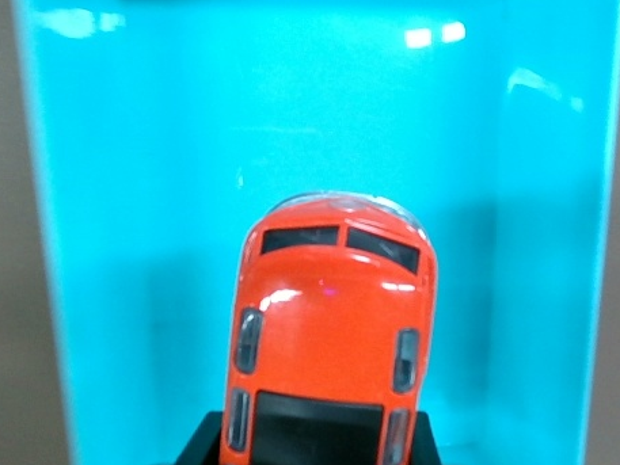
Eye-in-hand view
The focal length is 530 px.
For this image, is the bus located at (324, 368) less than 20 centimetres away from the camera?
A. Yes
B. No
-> A
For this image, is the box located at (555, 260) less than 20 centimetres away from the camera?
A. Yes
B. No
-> B
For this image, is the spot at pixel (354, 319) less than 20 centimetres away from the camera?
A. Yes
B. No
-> A
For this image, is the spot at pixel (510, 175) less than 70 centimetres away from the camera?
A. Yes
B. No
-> A
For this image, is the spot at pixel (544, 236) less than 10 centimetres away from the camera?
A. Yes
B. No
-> B
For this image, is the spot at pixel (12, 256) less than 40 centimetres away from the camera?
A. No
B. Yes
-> B
